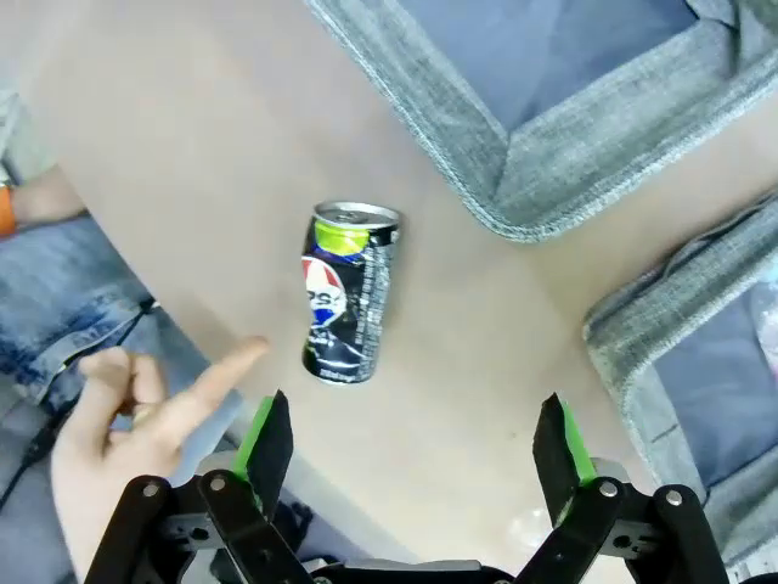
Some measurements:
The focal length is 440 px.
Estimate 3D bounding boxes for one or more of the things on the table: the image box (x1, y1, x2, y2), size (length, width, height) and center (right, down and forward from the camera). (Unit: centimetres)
1. black soda can: [301, 202, 400, 383], [10.4, 5.1, 4.7], [-2.3, 0.0, 27.6] cm

